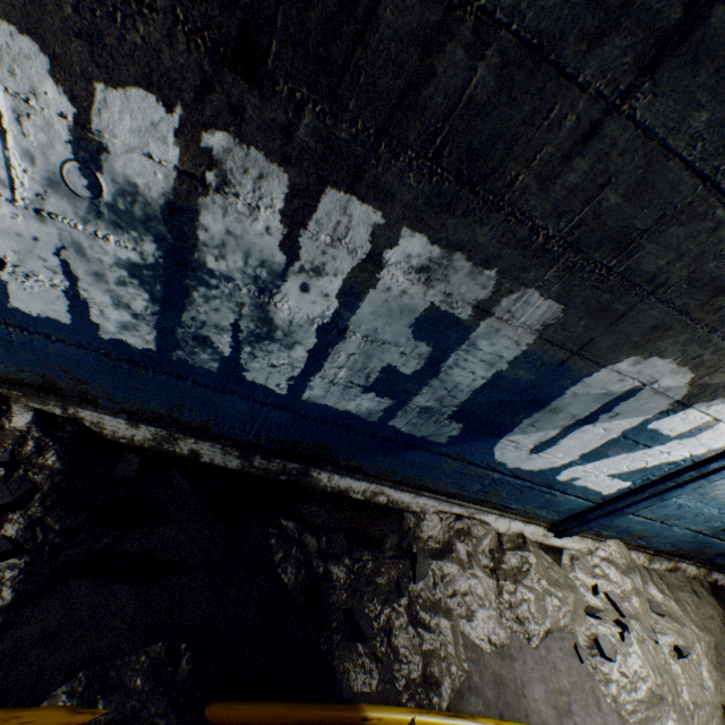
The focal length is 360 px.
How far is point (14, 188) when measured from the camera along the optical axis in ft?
3.70

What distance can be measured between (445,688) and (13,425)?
8.60ft

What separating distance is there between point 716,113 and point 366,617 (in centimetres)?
240

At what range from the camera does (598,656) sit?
2.48 m

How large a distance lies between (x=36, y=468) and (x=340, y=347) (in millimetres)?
1525

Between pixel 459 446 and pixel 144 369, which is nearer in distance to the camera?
pixel 144 369

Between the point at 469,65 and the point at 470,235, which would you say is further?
the point at 470,235

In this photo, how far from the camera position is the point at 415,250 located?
1243mm

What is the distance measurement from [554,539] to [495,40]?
10.8 feet

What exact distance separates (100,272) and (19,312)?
471mm

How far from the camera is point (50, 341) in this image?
1592mm

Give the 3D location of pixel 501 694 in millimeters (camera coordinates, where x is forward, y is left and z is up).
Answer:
(2084, -798, -1911)

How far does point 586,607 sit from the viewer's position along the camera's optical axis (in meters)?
2.65

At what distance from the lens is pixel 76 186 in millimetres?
1117

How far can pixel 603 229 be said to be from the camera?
1.17 m

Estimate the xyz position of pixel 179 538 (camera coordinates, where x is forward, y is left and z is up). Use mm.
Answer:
(1858, 938, -903)

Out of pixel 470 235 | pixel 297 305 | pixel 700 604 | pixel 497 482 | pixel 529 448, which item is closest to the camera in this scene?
pixel 470 235

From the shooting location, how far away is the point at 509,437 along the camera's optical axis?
204 centimetres

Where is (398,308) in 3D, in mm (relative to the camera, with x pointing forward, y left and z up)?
(1419, -140, 211)

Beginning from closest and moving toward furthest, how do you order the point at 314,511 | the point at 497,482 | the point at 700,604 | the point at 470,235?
1. the point at 470,235
2. the point at 314,511
3. the point at 497,482
4. the point at 700,604

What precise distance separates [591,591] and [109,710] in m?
3.05

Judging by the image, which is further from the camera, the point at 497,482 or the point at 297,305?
the point at 497,482

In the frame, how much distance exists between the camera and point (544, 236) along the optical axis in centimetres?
119
